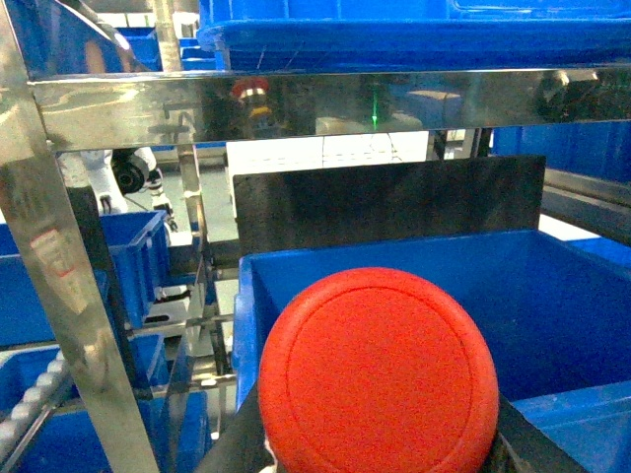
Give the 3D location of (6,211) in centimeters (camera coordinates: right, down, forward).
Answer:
(-17.8, -1.9, 22.2)

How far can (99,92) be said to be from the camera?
0.204 metres

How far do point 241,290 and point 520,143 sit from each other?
34.04 inches

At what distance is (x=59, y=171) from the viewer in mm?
219

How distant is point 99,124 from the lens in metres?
0.211

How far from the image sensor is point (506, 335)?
24.70 inches

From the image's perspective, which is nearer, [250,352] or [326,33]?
[326,33]

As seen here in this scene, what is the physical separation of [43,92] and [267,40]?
0.117 meters

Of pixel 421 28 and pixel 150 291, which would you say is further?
pixel 150 291

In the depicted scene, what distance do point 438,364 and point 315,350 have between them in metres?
0.020

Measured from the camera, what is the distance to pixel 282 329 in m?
0.066

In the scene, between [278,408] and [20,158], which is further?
[20,158]

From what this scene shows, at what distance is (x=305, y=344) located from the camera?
0.213 feet

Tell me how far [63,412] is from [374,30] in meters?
0.667

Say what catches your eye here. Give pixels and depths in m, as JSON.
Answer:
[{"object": "dark back panel", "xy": [394, 202], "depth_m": 0.579}, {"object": "red button", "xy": [380, 374], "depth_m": 0.064}]

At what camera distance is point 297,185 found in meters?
0.547

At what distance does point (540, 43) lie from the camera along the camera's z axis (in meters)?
0.253

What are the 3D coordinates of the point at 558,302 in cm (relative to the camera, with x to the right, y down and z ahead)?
(33.3, 8.2, 57.1)
